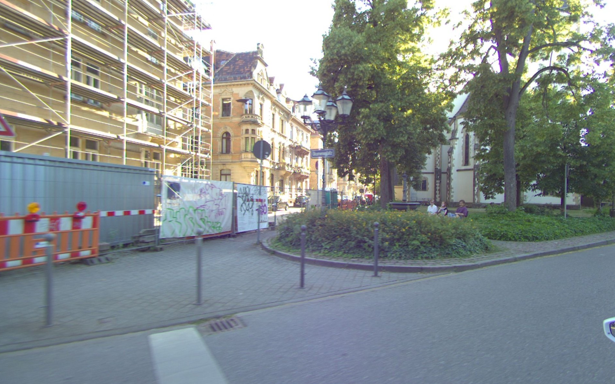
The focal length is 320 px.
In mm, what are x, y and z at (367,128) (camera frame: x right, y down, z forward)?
(2772, -2822, 14616)

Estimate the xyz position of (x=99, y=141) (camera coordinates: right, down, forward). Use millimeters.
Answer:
(-11666, -2724, 17996)

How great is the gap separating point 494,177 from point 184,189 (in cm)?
2525

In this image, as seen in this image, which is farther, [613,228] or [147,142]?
[147,142]

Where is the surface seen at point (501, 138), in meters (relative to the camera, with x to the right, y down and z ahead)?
(9.29, -2.44, 15.18)

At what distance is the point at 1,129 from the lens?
5.53 m

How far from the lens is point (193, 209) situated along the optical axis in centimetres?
983

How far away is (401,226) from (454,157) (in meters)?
40.5

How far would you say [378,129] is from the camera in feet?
47.4

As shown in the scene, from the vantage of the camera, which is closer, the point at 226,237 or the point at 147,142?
the point at 226,237

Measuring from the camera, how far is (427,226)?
315 inches

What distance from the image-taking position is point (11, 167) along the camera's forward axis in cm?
633

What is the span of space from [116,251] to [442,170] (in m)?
47.6

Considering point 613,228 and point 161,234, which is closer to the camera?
point 161,234

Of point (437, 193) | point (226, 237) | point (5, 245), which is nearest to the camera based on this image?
point (5, 245)

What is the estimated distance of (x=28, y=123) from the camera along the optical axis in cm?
1381

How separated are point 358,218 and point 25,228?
691cm

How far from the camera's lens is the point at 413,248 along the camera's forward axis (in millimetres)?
7616

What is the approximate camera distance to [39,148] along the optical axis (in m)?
15.0

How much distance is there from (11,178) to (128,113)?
15.1 metres

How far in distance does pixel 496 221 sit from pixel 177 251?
38.7 feet

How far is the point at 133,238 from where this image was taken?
8.25 m

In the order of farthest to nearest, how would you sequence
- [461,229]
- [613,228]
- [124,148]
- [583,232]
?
1. [124,148]
2. [613,228]
3. [583,232]
4. [461,229]
